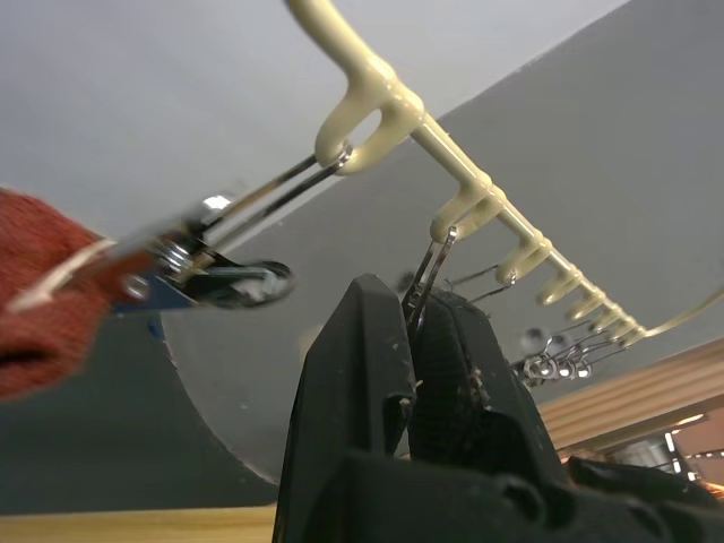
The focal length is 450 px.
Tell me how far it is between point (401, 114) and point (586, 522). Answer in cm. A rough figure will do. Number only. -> 9
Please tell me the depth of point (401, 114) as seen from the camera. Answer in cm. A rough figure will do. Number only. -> 10
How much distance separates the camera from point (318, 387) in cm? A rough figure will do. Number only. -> 7
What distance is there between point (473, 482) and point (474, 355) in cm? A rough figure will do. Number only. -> 3
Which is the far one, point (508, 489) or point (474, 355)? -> point (474, 355)
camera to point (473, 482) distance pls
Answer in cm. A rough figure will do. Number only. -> 5
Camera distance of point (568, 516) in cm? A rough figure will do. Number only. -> 5
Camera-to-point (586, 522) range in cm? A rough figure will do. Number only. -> 5
